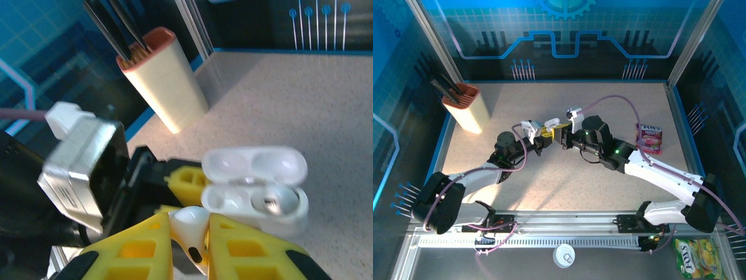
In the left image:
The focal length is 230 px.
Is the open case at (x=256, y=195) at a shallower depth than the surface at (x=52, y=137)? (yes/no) Yes.
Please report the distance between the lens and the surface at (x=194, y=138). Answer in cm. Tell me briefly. Measured from the camera, the surface at (x=194, y=138) is 54.1 cm away.
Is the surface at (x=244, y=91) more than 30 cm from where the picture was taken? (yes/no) Yes.
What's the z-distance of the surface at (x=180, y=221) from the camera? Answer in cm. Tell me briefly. Relative to the camera, the surface at (x=180, y=221) sits at a depth of 8.3 cm.
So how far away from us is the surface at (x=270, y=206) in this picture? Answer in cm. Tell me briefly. The range from the camera to the surface at (x=270, y=206) is 11.9 cm.
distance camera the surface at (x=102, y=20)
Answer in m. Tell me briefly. The surface at (x=102, y=20) is at a depth of 0.445 m.
